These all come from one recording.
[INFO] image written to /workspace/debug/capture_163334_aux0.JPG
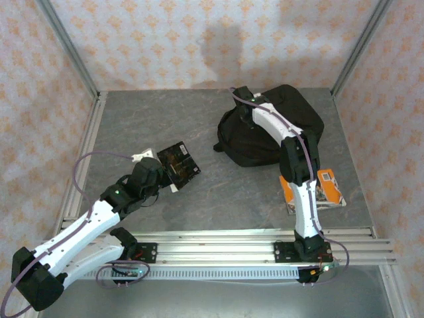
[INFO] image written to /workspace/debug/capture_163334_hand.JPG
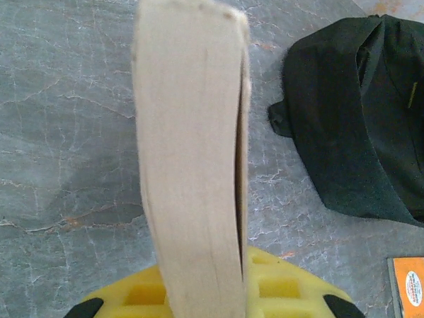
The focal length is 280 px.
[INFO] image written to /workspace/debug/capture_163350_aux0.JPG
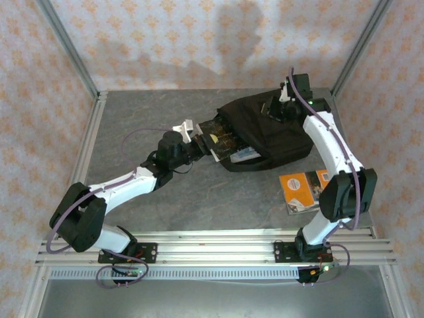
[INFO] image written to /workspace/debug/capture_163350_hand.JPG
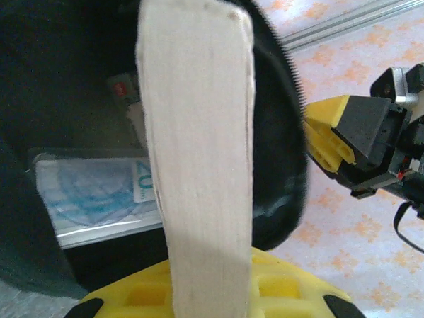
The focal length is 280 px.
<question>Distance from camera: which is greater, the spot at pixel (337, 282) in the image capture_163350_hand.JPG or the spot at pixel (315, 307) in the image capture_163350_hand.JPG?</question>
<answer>The spot at pixel (337, 282) in the image capture_163350_hand.JPG</answer>
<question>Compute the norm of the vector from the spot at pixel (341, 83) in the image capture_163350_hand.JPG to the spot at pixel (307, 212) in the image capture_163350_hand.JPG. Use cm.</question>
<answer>31.9 cm</answer>
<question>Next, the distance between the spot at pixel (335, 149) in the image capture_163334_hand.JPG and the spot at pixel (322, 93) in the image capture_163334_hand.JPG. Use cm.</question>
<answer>6.6 cm</answer>
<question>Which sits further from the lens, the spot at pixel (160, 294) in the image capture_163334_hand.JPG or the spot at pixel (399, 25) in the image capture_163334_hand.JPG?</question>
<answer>The spot at pixel (399, 25) in the image capture_163334_hand.JPG</answer>
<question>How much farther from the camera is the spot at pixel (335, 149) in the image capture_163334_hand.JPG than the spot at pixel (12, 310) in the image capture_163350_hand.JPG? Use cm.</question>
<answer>9.5 cm</answer>
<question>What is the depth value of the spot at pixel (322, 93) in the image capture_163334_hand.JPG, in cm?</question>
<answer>31.9 cm</answer>
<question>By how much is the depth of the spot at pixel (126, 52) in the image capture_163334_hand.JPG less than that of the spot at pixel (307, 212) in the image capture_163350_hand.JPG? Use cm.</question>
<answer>39.9 cm</answer>
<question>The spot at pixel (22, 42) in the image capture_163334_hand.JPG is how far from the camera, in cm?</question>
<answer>21.4 cm</answer>
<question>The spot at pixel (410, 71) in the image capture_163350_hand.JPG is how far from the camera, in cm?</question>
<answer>27.0 cm</answer>
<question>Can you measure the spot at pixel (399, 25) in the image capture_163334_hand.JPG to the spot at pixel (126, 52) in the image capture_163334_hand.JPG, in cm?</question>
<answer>36.0 cm</answer>
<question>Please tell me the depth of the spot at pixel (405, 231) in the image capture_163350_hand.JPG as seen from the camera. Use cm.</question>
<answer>57.8 cm</answer>
